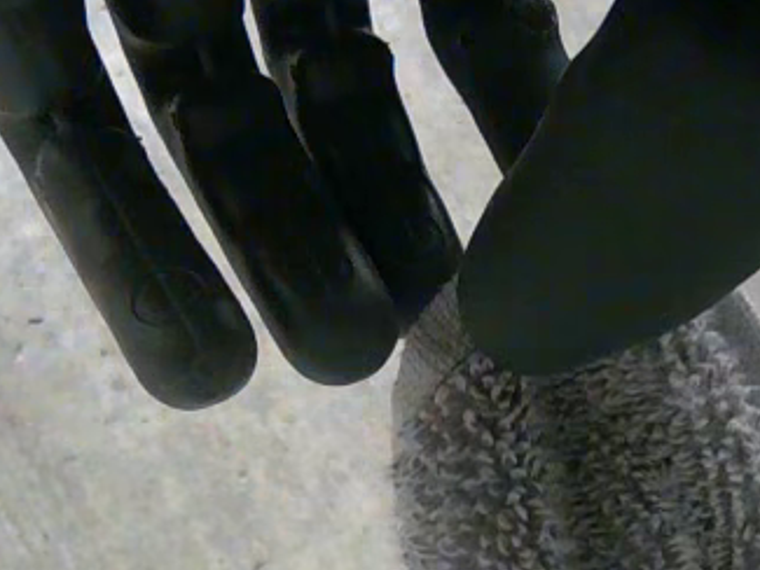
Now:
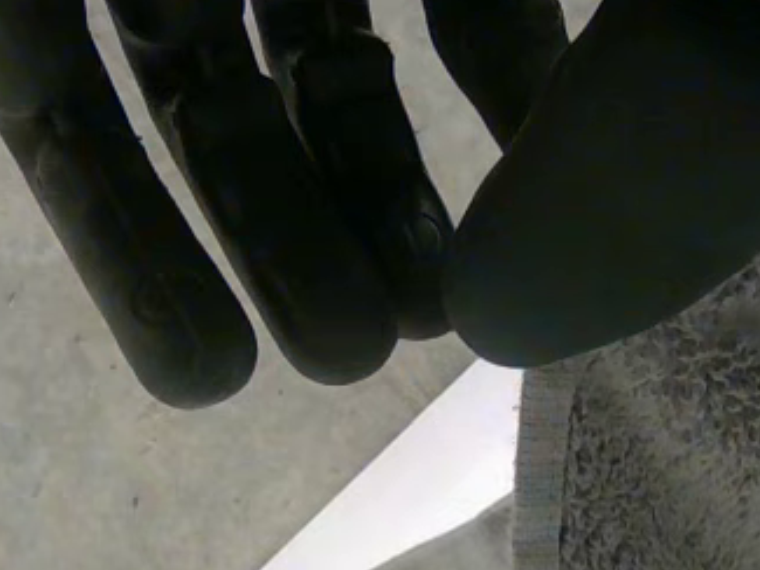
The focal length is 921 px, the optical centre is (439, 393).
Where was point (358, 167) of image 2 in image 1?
moved
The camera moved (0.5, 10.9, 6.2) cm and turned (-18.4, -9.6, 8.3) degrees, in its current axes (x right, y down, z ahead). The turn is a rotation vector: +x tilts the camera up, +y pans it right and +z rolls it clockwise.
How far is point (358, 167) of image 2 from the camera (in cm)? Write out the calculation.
In image 1: it moved, so can't triangulate
Depth by eye ≈ 14.3 cm
